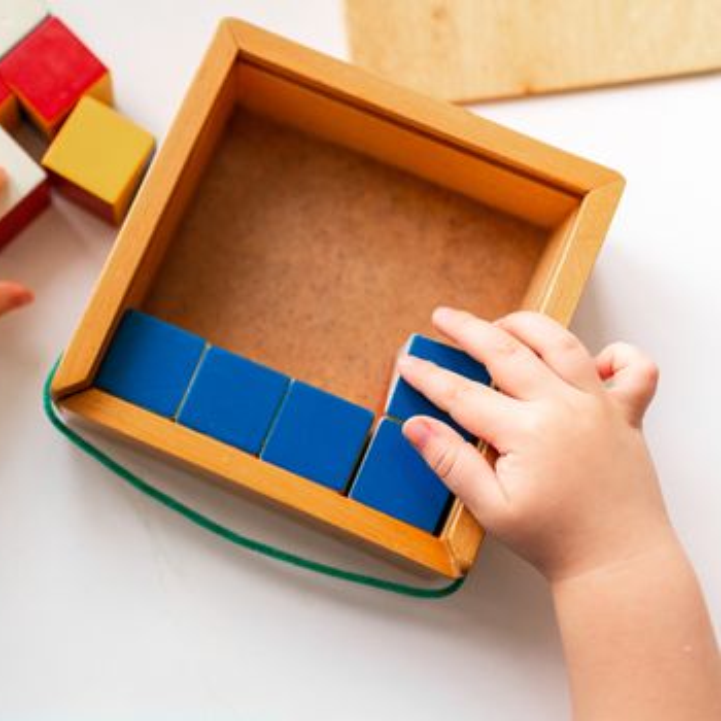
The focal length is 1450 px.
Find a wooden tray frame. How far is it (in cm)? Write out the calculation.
Position in the image: (382, 139)
Opposite edges: (101, 427), (489, 122)
Size in the image = sqrt((489 - 101)^2 + (427 - 122)^2) = 494 px
Physical size: about 15.9 cm
Distance from the camera = focal length * physical size / size in the image = 1450 * 15.9 / 494 = 46.7 cm
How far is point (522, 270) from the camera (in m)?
0.501
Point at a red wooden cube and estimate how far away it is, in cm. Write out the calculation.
Position in the image: (54, 75)
Opposite edges: (7, 54), (112, 101)
Size in the image = sqrt((112 - 7)^2 + (101 - 54)^2) = 115 px
Physical size: about 4.0 cm
Distance from the camera = focal length * physical size / size in the image = 1450 * 4.0 / 115 = 50.4 cm
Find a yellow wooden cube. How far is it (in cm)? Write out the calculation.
Position in the image: (99, 159)
Opposite edges: (87, 97), (112, 221)
Size in the image = sqrt((112 - 87)^2 + (221 - 97)^2) = 126 px
Physical size: about 4.3 cm
Distance from the camera = focal length * physical size / size in the image = 1450 * 4.3 / 126 = 49.5 cm
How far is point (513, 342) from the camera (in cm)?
45.8
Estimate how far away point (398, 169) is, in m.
0.508
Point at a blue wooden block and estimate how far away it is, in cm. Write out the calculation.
Position in the image: (318, 435)
Opposite edges: (279, 417), (359, 456)
Size in the image = sqrt((359 - 279)^2 + (456 - 417)^2) = 89 px
Physical size: about 2.9 cm
Distance from the camera = focal length * physical size / size in the image = 1450 * 2.9 / 89 = 47.2 cm
